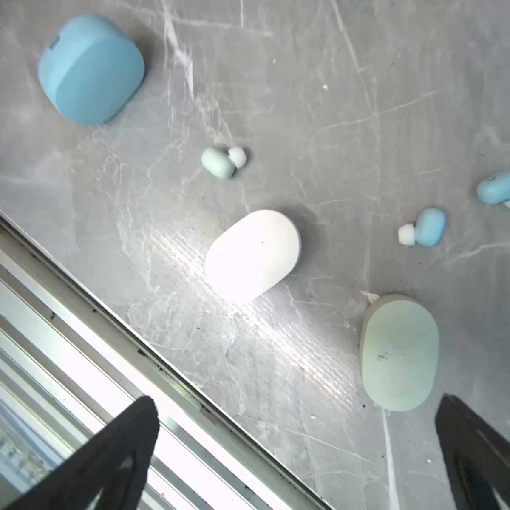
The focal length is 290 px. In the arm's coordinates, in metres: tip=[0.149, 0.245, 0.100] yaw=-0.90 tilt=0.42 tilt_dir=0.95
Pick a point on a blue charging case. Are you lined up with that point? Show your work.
Blue charging case: pixel (92, 62)
Going straight down, the gripper lands at: (310, 319)
Error right in the picture ≈ -0.120 m
Error up in the picture ≈ 0.141 m
Picture right, in the arm's axes = (cos(yaw), sin(yaw)) = (cos(-0.90), sin(-0.90)) = (0.622, -0.783)
Picture up, in the arm's axes = (-sin(yaw), cos(yaw)) = (0.783, 0.622)
Move = error right × picture right + error up × picture up = -0.120 × (0.622, -0.783) + 0.141 × (0.783, 0.622) = (0.036, 0.182) m
Goal = tip + move = (0.149, 0.245) + (0.036, 0.182) = (0.185, 0.427) m
Length of the move = √(0.036² + 0.182²) = 0.186 m
Lined up (within 0.02 m)? 0.186 ≥ 0.02, so no
